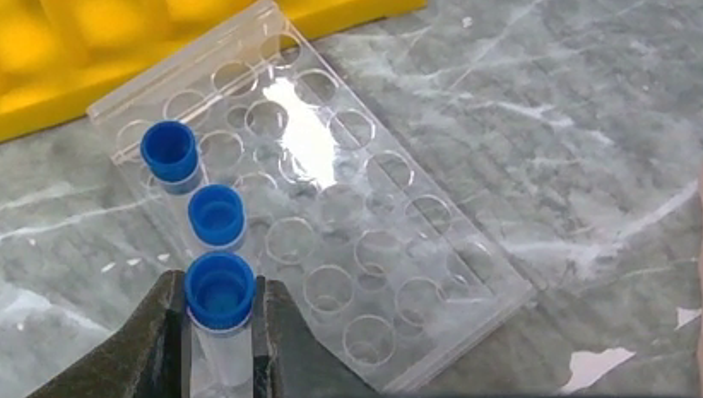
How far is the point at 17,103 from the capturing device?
0.257 m

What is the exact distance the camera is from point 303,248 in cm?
25.5

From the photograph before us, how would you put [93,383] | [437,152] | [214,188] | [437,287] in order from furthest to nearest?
[437,152] → [437,287] → [214,188] → [93,383]

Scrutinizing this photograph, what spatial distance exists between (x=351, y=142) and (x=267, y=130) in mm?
31

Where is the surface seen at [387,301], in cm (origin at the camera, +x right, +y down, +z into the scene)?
(1.1, 3.4, 24.8)

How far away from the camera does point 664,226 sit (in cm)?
27.0

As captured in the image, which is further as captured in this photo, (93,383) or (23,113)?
(23,113)

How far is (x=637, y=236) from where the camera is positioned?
268mm

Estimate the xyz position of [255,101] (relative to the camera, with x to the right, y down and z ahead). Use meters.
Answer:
(-0.036, -0.036, 0.275)

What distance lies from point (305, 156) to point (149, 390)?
0.610 feet

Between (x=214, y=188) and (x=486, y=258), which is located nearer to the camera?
(x=214, y=188)

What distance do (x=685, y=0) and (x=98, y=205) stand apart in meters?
0.241

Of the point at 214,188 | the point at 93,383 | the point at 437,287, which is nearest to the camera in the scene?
the point at 93,383

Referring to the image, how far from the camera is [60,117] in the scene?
0.874 ft

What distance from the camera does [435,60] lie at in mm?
292

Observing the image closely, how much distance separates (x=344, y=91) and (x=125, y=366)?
0.658 feet

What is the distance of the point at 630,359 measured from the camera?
251 millimetres

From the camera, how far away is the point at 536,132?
0.926ft

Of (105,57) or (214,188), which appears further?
(105,57)

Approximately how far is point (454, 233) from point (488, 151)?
36mm

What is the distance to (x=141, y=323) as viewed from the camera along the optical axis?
111 mm

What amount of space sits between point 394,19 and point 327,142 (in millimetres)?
62

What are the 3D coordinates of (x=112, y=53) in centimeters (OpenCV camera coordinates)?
(-9.0, -5.4, 26.8)
